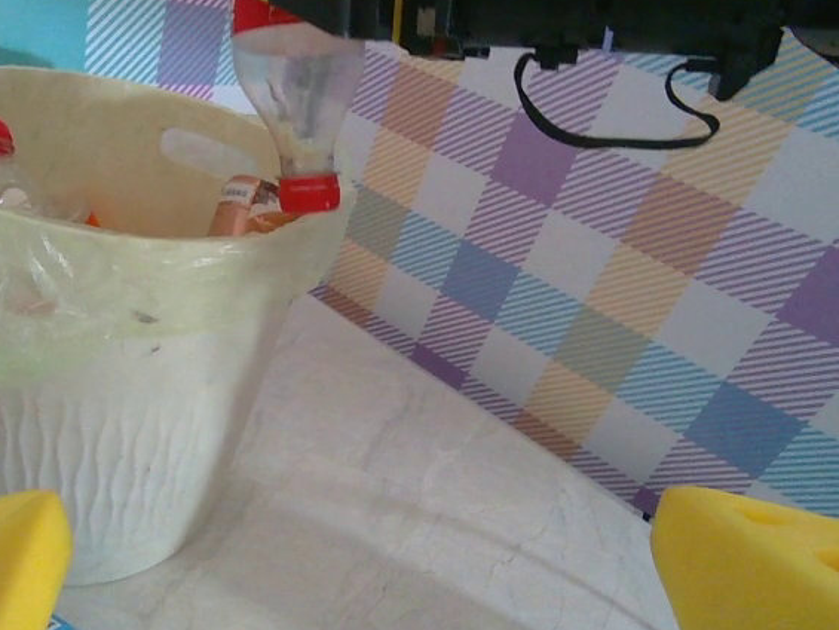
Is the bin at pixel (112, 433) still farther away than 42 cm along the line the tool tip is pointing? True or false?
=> False
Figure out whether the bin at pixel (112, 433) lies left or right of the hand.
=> Compared with the jaws, the bin at pixel (112, 433) is off to the left.
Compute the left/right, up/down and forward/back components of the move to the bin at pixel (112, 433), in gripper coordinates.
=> Using the gripper's own axes, the move from the fingertips to the bin at pixel (112, 433) is 13.9 cm left, 14.0 cm down and 19.6 cm forward.
